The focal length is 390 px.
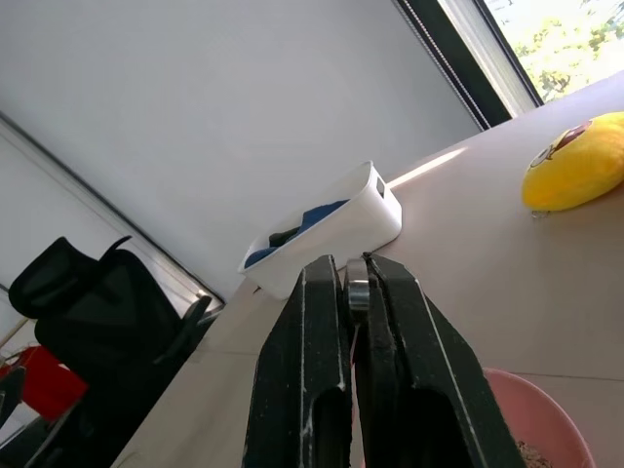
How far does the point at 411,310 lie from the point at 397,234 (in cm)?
47.0

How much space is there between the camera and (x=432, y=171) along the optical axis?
0.61m

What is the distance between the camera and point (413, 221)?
1.706 ft

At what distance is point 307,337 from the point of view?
0.06m

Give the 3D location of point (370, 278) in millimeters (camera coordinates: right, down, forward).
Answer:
(13, 9, 80)

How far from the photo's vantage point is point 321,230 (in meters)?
0.53

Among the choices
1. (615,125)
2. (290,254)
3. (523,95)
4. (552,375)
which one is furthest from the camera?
(523,95)

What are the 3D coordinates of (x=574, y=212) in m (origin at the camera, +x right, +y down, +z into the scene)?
(0.233, -0.018, 0.330)

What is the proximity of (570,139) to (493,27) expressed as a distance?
0.62m

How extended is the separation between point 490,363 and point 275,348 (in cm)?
25.4

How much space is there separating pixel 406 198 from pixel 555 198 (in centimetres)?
27.7

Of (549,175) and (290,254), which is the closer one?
(549,175)

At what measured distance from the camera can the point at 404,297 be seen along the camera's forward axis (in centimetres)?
7.2

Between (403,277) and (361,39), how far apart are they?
843 mm

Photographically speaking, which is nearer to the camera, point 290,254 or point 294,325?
point 294,325

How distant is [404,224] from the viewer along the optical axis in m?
0.54

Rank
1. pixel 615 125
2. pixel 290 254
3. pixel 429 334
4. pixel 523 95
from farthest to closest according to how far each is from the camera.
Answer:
pixel 523 95
pixel 290 254
pixel 615 125
pixel 429 334

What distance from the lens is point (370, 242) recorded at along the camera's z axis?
20.99 inches

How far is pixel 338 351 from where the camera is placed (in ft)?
0.20

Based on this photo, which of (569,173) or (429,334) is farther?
(569,173)

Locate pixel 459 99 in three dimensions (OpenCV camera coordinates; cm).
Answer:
(32.1, -28.1, 80.3)

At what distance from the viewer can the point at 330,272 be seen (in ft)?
0.27
